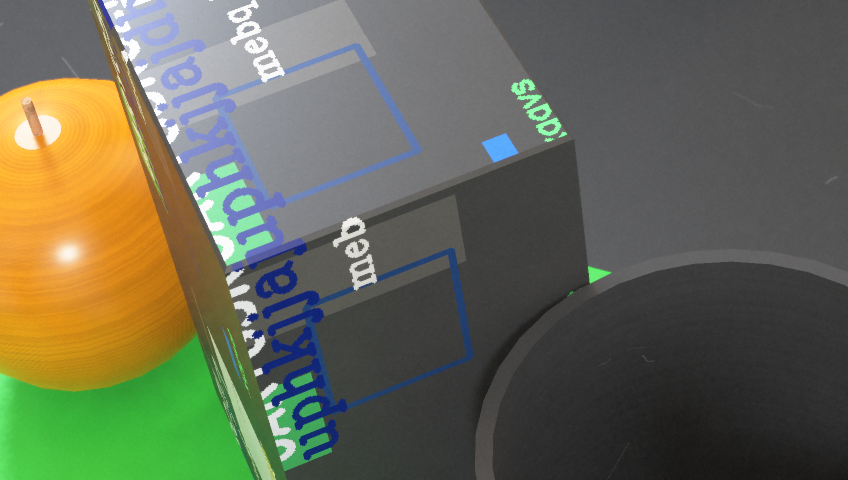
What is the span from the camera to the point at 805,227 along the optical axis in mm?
1504

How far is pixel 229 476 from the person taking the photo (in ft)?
1.649

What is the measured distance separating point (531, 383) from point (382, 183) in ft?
0.165

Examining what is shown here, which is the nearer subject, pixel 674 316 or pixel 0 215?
pixel 674 316

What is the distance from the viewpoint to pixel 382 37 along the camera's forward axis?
1.240 ft

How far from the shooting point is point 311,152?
14.21 inches

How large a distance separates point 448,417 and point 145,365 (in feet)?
0.418

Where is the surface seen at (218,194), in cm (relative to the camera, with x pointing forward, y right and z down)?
(35.7, -3.4, -0.8)

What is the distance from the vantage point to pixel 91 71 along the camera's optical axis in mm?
1709

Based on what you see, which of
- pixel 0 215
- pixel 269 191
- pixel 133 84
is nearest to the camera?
pixel 269 191

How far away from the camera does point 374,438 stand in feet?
1.282

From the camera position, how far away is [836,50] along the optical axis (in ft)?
5.305

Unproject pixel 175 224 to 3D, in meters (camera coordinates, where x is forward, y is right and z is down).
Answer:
(0.423, -0.049, -0.003)

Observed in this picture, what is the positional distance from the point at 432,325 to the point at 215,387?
148 millimetres

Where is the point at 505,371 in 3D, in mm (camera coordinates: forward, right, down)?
(371, 14, 23)

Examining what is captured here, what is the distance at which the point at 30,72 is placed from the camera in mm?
1717

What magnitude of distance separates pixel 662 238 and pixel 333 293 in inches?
46.04

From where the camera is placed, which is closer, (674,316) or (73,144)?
(674,316)

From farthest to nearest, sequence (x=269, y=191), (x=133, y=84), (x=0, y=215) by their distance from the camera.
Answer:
(x=0, y=215) > (x=133, y=84) > (x=269, y=191)

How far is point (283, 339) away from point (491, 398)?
1.47 inches

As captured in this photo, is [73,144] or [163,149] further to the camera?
[73,144]

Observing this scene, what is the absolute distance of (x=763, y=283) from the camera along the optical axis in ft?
1.259

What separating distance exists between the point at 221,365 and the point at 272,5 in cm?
9.7
